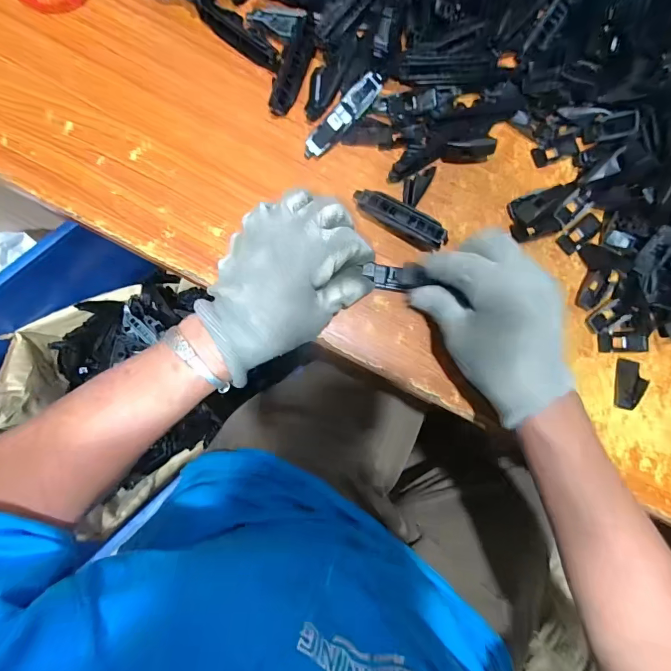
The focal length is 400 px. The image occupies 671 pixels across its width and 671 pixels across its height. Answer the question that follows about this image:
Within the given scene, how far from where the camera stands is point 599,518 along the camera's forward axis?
244 mm

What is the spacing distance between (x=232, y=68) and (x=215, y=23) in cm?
3.8

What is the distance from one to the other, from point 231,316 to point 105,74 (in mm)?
248

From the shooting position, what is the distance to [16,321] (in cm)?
68.1

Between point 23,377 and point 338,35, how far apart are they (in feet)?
2.186

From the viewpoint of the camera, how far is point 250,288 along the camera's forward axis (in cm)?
26.2

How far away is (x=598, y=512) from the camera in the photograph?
9.66 inches

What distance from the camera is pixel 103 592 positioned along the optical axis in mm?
191

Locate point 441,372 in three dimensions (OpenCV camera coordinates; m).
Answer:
(0.086, 0.030, 0.322)

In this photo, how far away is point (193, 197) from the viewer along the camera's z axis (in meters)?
0.325

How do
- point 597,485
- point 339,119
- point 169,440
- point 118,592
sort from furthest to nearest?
1. point 169,440
2. point 339,119
3. point 597,485
4. point 118,592

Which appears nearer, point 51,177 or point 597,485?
point 597,485

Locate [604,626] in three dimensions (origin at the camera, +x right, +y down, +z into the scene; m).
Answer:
(0.164, 0.177, 0.242)

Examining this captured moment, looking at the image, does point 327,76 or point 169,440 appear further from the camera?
point 169,440

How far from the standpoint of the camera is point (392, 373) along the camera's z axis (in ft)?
1.046

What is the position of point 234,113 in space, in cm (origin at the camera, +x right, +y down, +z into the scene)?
(-8.5, -18.8, 33.7)

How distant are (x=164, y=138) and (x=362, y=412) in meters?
0.305

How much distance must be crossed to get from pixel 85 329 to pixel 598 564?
818mm

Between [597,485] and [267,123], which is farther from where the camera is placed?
[267,123]

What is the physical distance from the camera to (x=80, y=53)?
0.332 m

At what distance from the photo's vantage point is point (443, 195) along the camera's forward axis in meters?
0.342

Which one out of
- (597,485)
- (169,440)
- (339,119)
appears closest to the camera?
(597,485)

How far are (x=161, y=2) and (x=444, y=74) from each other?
0.250 m
